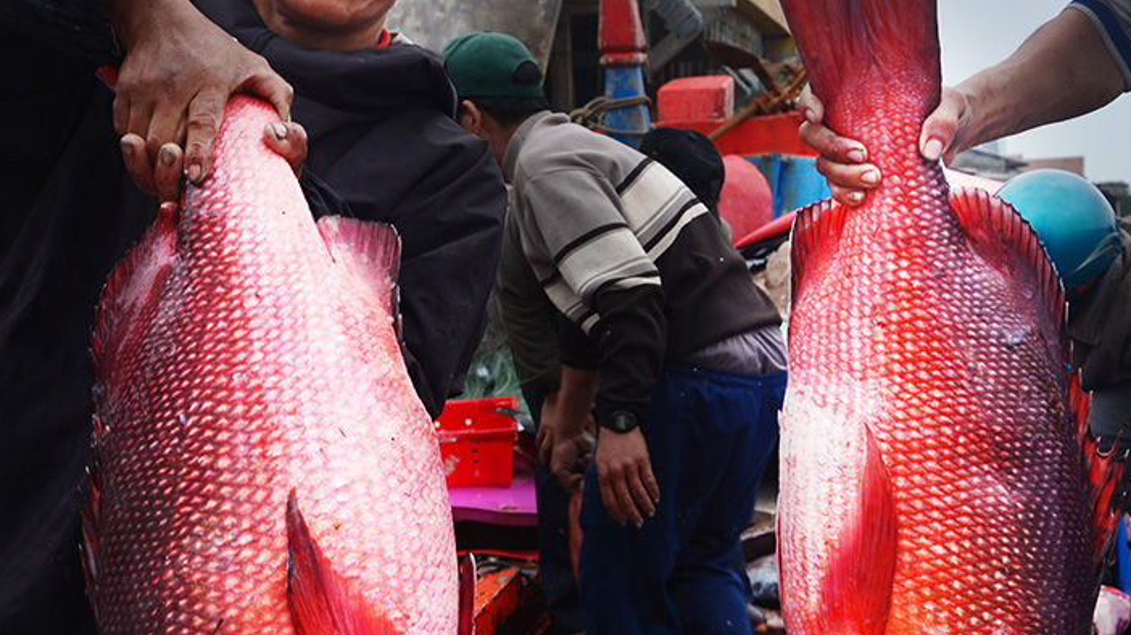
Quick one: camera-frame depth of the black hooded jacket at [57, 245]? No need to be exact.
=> ~1.3 metres
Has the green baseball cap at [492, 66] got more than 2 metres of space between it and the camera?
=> yep
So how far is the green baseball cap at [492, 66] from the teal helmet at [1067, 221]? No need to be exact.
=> ~1.1 metres
